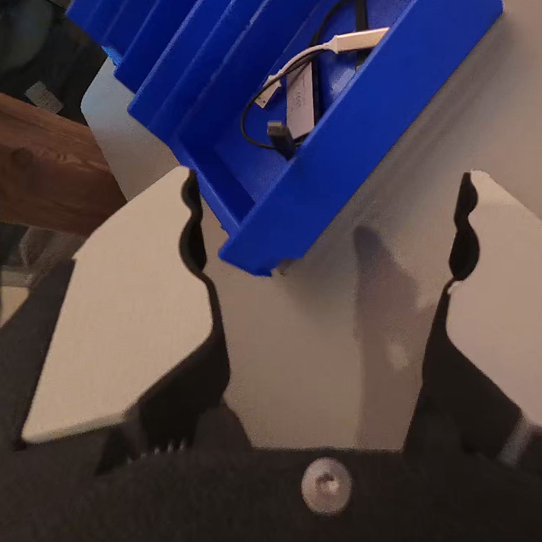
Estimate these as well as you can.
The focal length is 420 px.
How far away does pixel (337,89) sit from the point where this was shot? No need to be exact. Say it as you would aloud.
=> thirty-six centimetres
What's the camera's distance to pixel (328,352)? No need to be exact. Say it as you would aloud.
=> thirty-five centimetres
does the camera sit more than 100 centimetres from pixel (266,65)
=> no
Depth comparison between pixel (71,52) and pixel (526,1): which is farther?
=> pixel (71,52)
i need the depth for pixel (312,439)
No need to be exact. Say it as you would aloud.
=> thirty-five centimetres
